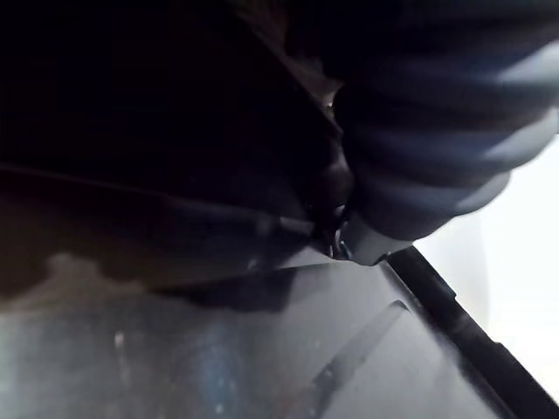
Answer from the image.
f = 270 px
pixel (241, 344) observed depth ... 0.071 m.
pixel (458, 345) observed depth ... 0.189 m.
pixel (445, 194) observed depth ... 0.067 m.
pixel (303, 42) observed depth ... 0.069 m.
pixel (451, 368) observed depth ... 0.155 m.
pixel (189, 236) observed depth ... 0.080 m.
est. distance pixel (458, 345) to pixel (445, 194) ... 0.171 m.
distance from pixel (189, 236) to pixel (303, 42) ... 0.060 m.
